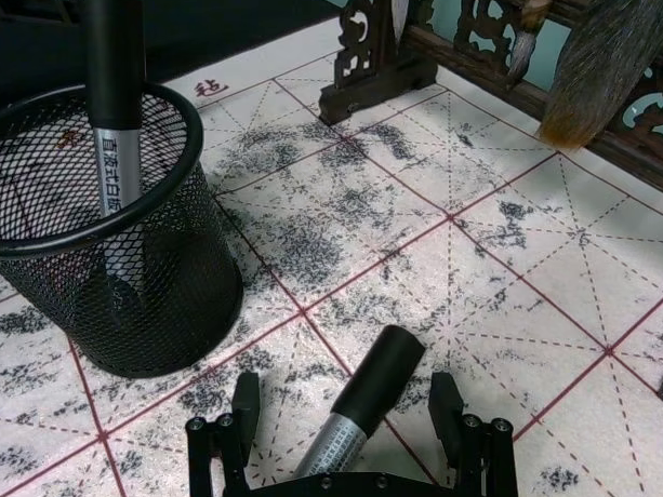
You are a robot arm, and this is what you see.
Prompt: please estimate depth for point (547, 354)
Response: About 7.7in

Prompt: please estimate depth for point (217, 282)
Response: About 7.4in

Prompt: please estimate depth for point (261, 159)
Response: About 11.4in

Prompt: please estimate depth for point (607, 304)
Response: About 8.3in

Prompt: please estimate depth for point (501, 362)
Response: About 7.6in

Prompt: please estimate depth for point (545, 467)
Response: About 6.5in

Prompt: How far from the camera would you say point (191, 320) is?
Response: About 7.1in

